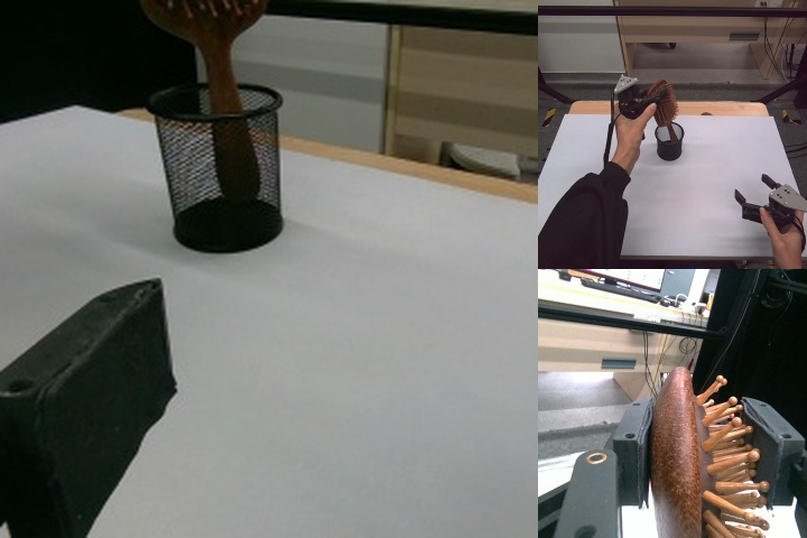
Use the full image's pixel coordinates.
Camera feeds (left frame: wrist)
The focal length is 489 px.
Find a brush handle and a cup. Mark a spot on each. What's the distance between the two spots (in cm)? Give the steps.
Brush handle: at (230, 124), depth ≈ 29.8 cm
Cup: at (214, 169), depth ≈ 31.1 cm
Gap in the image plane ≈ 2.8 cm
Depth gap = 31.1 - 29.8 = 1.3 cm
Straight-line distance = √(gap in the image plane² + depth gap²) = √(2.8² + 1.3²) = 3.1 cm
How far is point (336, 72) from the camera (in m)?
1.549
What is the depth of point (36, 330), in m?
0.269
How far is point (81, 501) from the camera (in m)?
0.065
